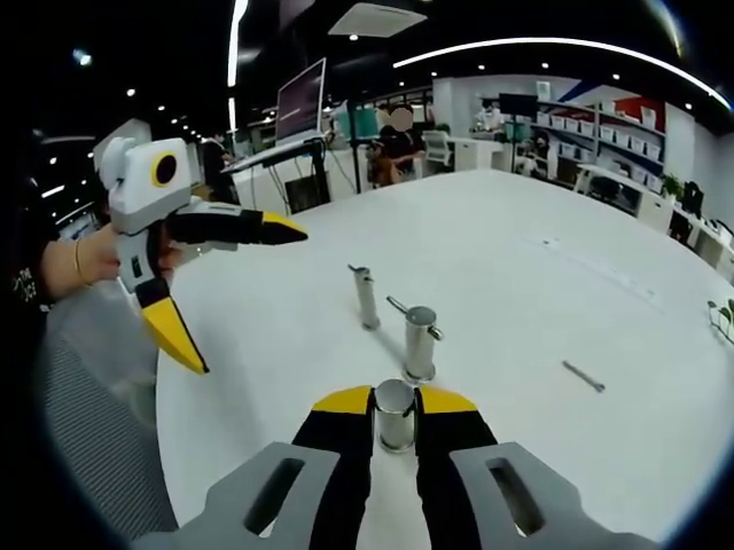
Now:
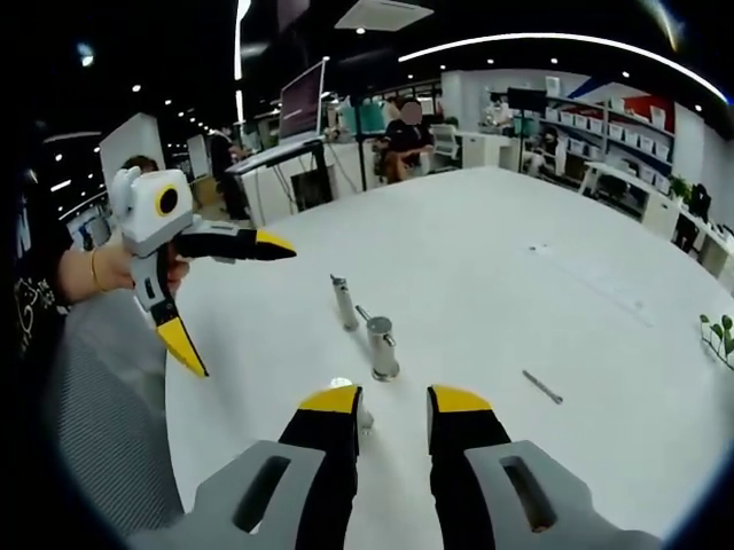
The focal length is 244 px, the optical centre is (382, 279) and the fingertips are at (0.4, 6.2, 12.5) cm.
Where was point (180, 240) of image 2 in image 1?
[175, 221]
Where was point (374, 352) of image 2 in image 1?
[410, 350]
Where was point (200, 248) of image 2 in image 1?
[197, 231]
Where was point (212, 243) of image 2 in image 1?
[212, 225]
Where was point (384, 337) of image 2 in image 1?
[429, 329]
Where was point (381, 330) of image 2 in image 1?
[423, 322]
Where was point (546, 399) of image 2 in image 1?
[587, 388]
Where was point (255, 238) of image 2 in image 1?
[261, 219]
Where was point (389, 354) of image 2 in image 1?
[427, 353]
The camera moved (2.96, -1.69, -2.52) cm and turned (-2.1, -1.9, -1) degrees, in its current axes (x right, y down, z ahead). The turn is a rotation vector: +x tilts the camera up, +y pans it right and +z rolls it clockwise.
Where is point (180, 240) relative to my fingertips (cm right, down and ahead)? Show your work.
Same point in image 1: (175, 221)
Lens distortion: too large to triangulate
Depth by eye ≈ 17.5 cm
Right of the camera ≈ -19.8 cm
Down from the camera ≈ -3.9 cm
From the fingertips = (right, down, depth) − fingertips = (-19.8, -3.9, 17.5) − (0.4, 6.2, 12.5) = (-20.2, -10.1, 5.0) cm
Is that point where the fingertips would close? no
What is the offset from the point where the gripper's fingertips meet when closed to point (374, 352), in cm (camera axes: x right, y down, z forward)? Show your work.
Same point in image 1: (410, 350)
Lens distortion: small
Without the rotation = (410, 350) rotated by (2.1, 1.9, 1) degrees = (417, 341)
Disparity in x = 417 − 374 = 43 px
Pixels from centre = 417 − 382 = 35 px
Depth = (focal length × move right − pixels from centre × move ahead) / disparity = (244 × 2.96 − 35 × (-2.52)) / 43 = (722.24 − (-88.2)) / 43 = 810.44 / 43 = 18.8 cm
Right of the camera ≈ -0.7 cm
Down from the camera ≈ 5.8 cm
From the fingertips = (right, down, depth) − fingertips = (-0.7, 5.8, 18.8) − (0.4, 6.2, 12.5) = (-1.1, -0.4, 6.3) cm
Is that point where the fingertips would close? no
